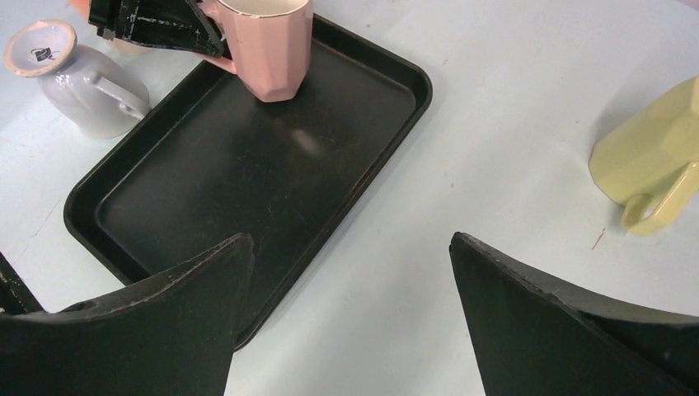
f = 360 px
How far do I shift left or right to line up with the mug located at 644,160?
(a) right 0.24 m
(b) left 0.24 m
(a)
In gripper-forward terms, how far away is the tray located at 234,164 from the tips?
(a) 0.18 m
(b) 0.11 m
(a)
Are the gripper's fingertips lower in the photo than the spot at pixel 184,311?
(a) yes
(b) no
(b)
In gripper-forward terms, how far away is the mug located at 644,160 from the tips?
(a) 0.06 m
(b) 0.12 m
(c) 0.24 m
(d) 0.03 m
(b)
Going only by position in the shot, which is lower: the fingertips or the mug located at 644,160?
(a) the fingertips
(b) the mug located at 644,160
(a)
